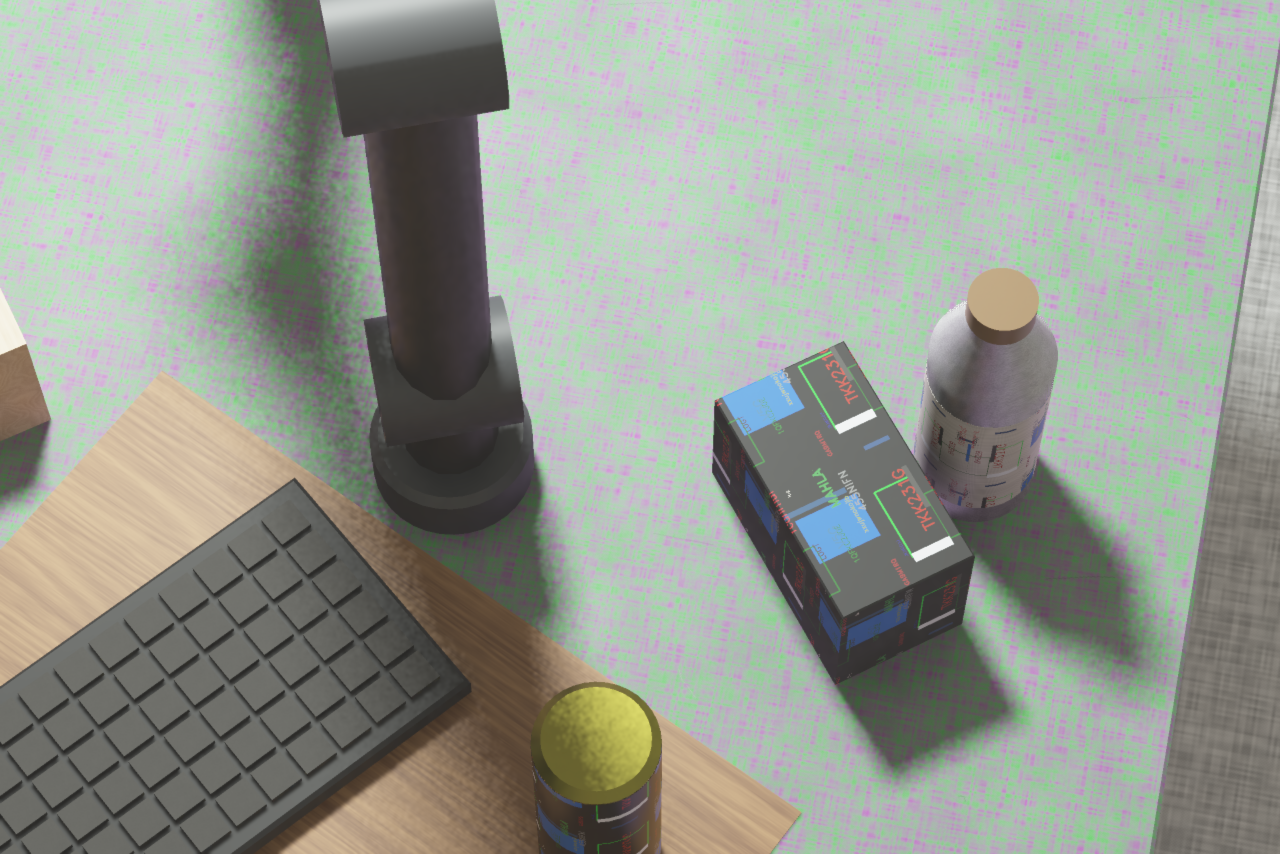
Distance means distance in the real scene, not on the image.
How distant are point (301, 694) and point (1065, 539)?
0.352m

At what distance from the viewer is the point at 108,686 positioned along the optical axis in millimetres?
1609

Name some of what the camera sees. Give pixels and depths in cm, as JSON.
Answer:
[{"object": "bottle", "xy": [986, 397], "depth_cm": 155.8}, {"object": "box", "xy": [840, 512], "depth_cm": 158.3}]

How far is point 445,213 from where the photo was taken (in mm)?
1402

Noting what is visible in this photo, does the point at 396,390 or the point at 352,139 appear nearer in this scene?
the point at 396,390

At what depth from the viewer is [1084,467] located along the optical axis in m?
1.675

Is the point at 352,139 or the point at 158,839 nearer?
the point at 158,839

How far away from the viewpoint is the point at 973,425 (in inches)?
62.09

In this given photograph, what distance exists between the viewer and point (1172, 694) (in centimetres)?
162.5

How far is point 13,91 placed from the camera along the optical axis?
1.766 metres

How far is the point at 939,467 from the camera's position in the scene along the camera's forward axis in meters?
1.629

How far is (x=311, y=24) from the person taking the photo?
1783mm

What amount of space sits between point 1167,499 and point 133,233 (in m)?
0.500

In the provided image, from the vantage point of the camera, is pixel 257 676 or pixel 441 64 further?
pixel 257 676

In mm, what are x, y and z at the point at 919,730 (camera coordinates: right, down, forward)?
(124, 134, 1618)

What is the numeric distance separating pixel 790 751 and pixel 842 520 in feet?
0.360

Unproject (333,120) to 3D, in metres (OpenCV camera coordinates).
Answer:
(-0.147, -0.147, 1.758)

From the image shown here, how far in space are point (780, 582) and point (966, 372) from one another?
0.147 m
